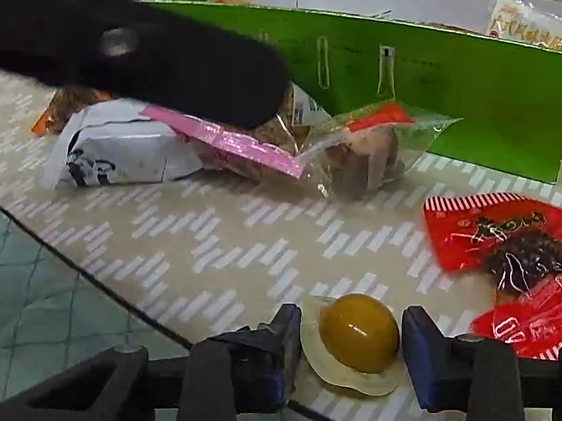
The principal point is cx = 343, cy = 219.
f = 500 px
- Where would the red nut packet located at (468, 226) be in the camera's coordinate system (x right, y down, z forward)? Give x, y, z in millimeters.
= (48, 13, 203)
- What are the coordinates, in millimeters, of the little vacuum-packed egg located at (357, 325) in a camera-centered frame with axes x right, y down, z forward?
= (1, 38, 144)
